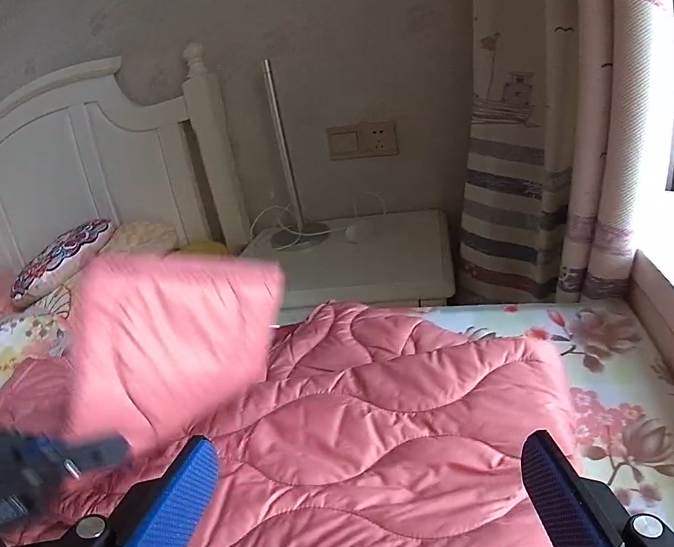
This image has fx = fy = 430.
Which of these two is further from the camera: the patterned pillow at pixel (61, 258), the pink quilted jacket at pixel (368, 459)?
the patterned pillow
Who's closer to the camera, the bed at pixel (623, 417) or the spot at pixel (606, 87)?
the bed at pixel (623, 417)
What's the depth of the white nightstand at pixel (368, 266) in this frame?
908 millimetres
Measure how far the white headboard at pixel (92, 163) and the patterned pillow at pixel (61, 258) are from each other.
378 millimetres
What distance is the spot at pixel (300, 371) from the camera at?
367 millimetres
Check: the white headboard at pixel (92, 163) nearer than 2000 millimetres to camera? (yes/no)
yes
